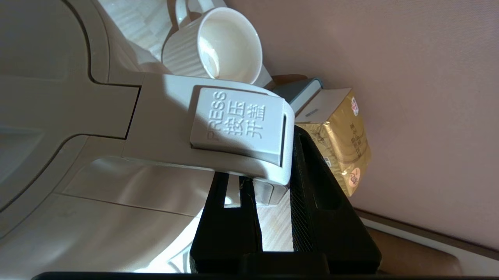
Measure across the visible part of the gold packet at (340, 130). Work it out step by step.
Real size ≈ 13.6 cm
Opposite edges: (315, 95), (366, 167)
Size in pixels = √((366 - 315)² + (167 - 95)²) = 88 px
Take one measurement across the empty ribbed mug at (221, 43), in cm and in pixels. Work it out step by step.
Real size ≈ 11.0 cm
Opposite edges: (168, 37), (261, 48)
Size in pixels = √((261 - 168)² + (48 - 37)²) = 94 px
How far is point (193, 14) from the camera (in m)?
0.294
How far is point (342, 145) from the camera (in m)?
0.339
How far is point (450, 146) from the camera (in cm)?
35.6
